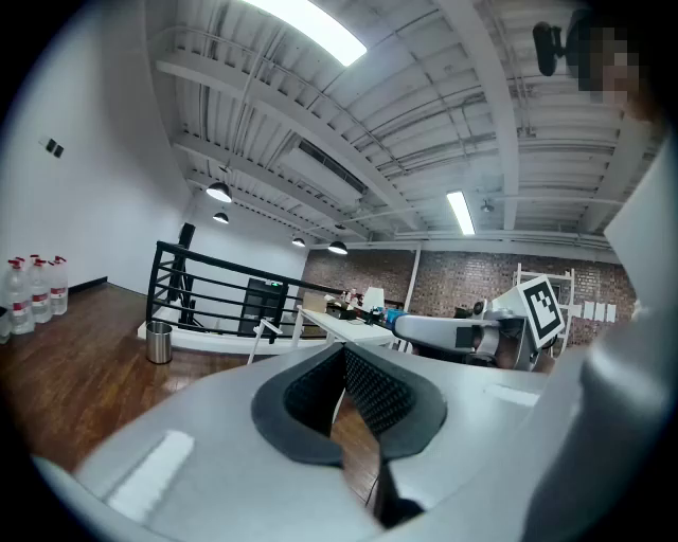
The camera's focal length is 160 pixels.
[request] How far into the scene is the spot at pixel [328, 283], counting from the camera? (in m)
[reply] 6.453 meters
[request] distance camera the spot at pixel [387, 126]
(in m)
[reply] 1.600 meters
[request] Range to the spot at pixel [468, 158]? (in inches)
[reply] 62.3 inches
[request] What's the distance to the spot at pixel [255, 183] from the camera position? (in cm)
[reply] 384.5 centimeters
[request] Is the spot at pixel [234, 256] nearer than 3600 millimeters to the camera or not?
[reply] nope
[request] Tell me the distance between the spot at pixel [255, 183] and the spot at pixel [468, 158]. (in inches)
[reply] 186.8 inches
